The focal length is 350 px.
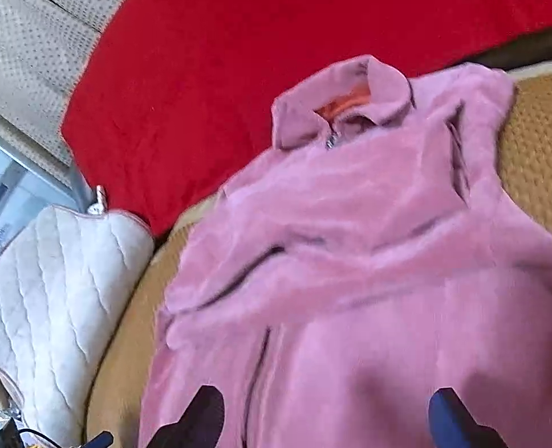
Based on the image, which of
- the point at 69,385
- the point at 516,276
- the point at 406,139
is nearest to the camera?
the point at 516,276

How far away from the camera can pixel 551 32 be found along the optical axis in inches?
9.11

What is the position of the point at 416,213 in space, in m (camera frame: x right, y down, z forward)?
(0.077, -0.008, 0.183)

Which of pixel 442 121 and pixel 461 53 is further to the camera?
pixel 461 53

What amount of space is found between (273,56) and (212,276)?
1.102ft

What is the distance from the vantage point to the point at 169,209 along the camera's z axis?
2.298ft

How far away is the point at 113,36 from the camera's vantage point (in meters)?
0.66

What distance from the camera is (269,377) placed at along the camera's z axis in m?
0.20

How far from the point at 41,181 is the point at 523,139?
1557mm

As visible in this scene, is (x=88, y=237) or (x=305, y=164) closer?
(x=305, y=164)

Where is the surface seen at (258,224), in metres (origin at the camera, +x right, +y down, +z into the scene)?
(-0.013, 0.000, 0.261)

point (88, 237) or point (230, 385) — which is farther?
point (88, 237)

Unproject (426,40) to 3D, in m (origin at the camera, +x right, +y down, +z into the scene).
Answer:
(0.154, -0.211, 0.324)

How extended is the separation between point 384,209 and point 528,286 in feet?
0.32

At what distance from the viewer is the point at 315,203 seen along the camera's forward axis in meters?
0.25

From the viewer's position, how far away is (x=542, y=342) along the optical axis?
0.11 metres

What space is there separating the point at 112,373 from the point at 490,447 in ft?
1.91

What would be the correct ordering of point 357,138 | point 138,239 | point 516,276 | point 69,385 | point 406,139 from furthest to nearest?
point 138,239 → point 69,385 → point 357,138 → point 406,139 → point 516,276

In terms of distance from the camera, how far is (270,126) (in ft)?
1.63

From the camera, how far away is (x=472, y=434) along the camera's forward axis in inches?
2.68

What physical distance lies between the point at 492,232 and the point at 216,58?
511 mm

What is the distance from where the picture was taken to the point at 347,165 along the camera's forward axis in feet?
0.86

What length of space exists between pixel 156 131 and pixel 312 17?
1.260 feet
